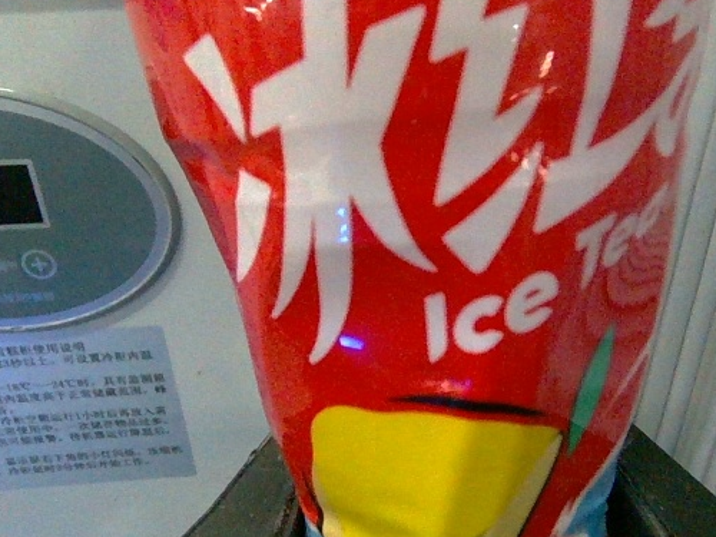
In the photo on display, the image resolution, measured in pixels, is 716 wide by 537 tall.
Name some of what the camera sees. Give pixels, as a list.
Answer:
- drink [441, 225]

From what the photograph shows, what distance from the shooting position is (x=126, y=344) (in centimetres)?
22.8

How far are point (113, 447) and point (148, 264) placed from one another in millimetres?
96

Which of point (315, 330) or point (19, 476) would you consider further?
point (19, 476)

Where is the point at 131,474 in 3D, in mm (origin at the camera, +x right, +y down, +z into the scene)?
(-101, 92, 261)

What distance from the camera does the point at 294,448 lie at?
0.066m

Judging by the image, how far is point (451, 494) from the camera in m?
0.058

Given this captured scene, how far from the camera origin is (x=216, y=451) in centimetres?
25.8

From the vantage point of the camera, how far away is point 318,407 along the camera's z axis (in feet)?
0.204

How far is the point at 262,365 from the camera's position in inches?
2.59

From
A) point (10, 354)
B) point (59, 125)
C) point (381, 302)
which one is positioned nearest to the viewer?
point (381, 302)

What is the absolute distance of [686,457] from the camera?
0.622 m

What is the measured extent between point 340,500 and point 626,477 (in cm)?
3.8

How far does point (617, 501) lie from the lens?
74 millimetres

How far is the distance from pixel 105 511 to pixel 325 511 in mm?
249

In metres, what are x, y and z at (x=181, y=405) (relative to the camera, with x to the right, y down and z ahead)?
(-0.074, 0.058, 0.245)

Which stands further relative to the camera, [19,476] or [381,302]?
[19,476]

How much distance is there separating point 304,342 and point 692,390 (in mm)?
664
